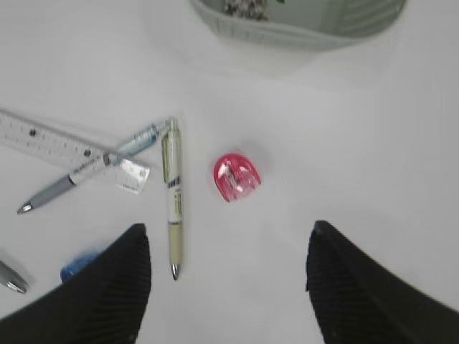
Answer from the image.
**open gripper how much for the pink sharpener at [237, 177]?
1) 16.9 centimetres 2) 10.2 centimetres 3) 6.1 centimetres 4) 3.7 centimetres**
4

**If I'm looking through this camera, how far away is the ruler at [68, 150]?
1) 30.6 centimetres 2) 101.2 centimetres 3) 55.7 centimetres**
1

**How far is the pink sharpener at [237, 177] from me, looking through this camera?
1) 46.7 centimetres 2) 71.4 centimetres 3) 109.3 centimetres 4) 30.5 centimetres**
4

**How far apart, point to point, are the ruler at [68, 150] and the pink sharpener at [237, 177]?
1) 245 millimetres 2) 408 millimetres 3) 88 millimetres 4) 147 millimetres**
4

